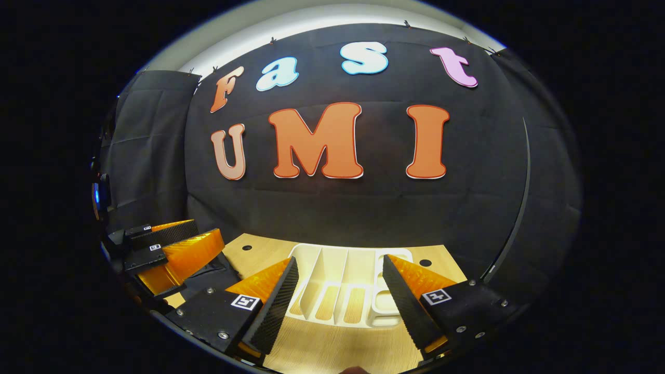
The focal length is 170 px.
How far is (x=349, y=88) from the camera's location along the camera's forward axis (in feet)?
1.522

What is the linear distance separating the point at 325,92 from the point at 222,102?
0.568 metres

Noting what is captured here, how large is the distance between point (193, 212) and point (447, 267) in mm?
1488

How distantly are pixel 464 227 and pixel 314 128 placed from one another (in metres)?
0.764

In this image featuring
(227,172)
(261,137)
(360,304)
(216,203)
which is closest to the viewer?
(360,304)

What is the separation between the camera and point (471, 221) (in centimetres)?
52.0

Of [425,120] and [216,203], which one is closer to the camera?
[425,120]

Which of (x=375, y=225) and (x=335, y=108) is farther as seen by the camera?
(x=375, y=225)

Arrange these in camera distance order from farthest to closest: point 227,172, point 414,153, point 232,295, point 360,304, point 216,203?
1. point 216,203
2. point 227,172
3. point 414,153
4. point 360,304
5. point 232,295

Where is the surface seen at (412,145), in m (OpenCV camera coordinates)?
(0.258, -0.171, 0.483)

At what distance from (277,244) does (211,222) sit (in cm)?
58.1

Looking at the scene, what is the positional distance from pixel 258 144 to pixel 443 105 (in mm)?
732

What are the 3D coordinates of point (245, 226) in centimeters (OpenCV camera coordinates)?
(-49.6, 22.0, 83.2)

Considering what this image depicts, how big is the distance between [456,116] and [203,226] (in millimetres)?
1529

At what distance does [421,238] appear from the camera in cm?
61.6

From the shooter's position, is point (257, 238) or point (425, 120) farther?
point (257, 238)

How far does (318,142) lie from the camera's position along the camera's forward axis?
1.802ft

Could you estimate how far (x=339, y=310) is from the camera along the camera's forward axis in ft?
1.222

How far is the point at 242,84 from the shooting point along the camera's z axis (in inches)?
21.36

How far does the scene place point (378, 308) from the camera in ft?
0.833

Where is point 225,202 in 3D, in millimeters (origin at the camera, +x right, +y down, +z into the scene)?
(-617, 71, 802)

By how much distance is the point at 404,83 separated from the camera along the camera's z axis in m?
0.412

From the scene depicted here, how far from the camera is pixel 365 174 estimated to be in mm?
559
